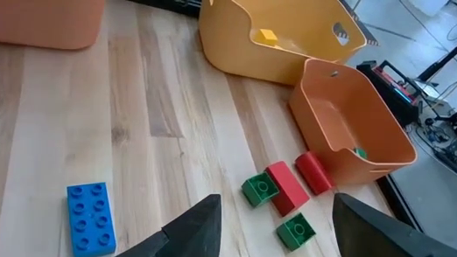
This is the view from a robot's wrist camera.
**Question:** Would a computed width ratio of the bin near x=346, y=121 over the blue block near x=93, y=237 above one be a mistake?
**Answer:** no

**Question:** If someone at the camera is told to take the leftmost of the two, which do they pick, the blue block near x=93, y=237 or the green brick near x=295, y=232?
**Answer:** the blue block

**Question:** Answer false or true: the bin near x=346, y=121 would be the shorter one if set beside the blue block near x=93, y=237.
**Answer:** false

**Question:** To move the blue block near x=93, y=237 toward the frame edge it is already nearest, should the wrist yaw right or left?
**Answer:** right

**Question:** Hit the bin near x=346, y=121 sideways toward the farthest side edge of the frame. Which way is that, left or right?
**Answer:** left

